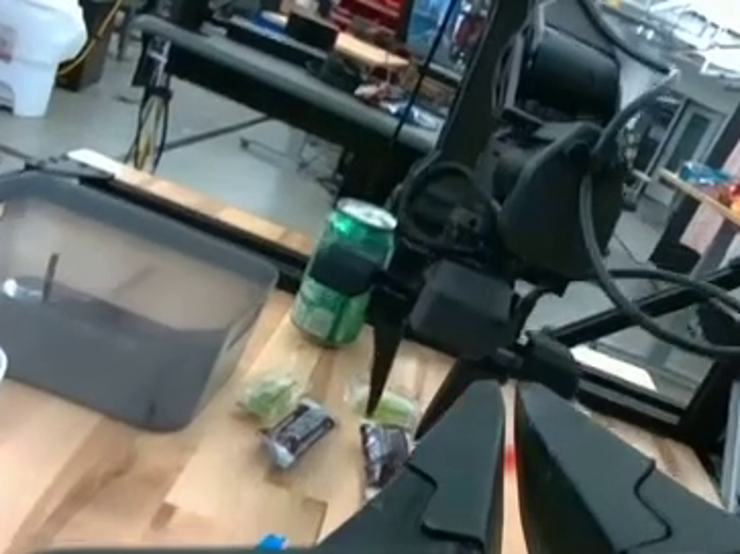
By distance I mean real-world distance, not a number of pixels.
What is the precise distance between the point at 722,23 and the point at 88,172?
4160 mm

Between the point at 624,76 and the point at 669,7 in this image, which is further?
the point at 669,7

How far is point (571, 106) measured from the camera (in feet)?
1.29

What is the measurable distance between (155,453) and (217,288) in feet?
0.55

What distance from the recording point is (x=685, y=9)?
3862 millimetres

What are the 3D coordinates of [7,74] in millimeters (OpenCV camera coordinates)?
(-1787, -1007, 3533)

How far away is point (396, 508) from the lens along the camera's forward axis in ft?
0.21

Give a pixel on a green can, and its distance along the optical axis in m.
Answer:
(331, 312), 0.581 m

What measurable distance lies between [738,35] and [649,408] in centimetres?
397.2

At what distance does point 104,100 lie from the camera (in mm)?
4287

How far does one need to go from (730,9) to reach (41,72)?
12.606 feet

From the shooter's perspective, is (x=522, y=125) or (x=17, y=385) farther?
(x=17, y=385)

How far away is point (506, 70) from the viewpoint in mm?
398

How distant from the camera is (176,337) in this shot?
39.8 centimetres

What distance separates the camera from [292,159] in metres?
4.29

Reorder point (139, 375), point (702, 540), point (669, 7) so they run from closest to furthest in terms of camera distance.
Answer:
point (702, 540), point (139, 375), point (669, 7)

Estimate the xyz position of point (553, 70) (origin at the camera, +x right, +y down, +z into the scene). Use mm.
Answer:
(110, -124, 387)

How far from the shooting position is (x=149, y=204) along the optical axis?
2.373 feet
